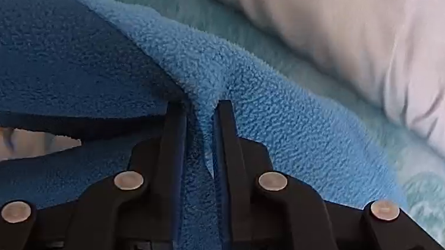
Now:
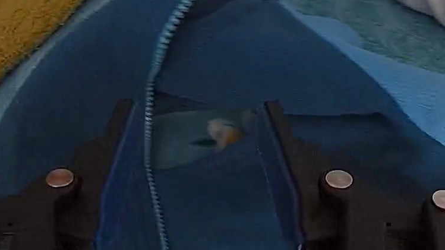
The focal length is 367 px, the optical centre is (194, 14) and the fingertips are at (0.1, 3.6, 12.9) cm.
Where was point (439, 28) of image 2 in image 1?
[245, 23]
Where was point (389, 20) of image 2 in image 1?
[185, 7]
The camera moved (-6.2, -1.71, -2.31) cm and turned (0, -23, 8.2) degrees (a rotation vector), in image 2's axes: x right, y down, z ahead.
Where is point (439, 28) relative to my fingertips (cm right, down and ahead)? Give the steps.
Same point in image 1: (245, 23)
Lens distortion: too large to triangulate
Estimated depth ≈ 25.7 cm
Right of the camera ≈ 20.5 cm
Down from the camera ≈ 1.1 cm
From the fingertips = (right, down, depth) - fingertips = (20.5, 1.1, 25.7) - (0.1, 3.6, 12.9) = (20.4, -2.5, 12.8) cm
Between the fingers? no
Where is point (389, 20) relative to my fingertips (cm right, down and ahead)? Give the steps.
Same point in image 1: (185, 7)
Lens distortion: too large to triangulate
Estimated depth ≈ 27.2 cm
Right of the camera ≈ 16.1 cm
Down from the camera ≈ 0.5 cm
From the fingertips = (right, down, depth) - fingertips = (16.1, 0.5, 27.2) - (0.1, 3.6, 12.9) = (16.0, -3.1, 14.3) cm
Between the fingers? no
